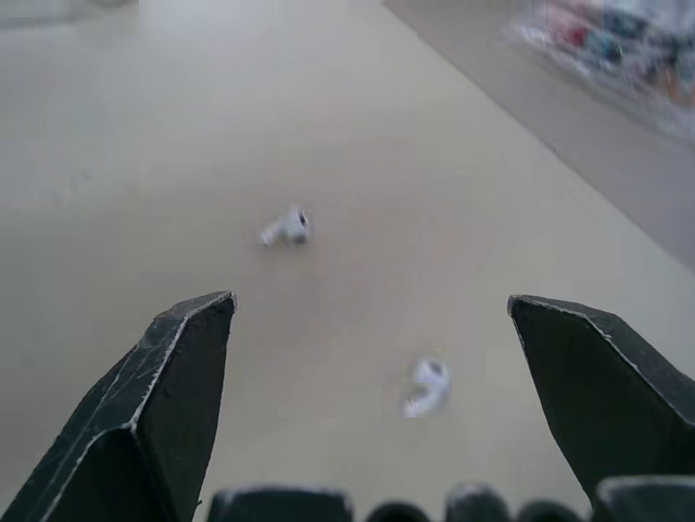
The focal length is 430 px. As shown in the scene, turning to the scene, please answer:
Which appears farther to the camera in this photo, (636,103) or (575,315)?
(636,103)

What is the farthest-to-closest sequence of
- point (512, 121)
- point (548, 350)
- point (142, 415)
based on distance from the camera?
point (512, 121) → point (548, 350) → point (142, 415)

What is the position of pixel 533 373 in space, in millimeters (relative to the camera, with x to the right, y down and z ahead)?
(41, 25, 94)

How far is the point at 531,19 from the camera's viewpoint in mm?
357

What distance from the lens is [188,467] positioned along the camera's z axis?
0.071 m

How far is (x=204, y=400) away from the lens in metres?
0.080

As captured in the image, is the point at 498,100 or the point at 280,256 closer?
the point at 280,256

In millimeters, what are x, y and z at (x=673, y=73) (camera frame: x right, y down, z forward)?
(256, -149, 331)

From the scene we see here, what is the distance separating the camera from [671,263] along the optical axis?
26.6 centimetres

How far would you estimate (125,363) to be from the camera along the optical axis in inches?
2.58

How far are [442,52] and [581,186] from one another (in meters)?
0.160

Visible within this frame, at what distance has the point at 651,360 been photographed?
0.213 ft

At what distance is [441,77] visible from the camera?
1.090ft

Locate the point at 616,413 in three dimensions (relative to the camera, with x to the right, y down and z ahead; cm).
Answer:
(4.3, 2.4, 6.8)

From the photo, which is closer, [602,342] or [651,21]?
[602,342]

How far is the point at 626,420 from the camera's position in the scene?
2.59 inches

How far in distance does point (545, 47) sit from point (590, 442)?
0.385m

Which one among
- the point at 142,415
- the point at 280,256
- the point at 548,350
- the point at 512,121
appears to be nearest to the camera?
the point at 142,415

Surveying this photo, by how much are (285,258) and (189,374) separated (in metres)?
0.156

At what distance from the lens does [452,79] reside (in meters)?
0.333

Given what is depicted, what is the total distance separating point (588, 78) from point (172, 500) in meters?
0.415
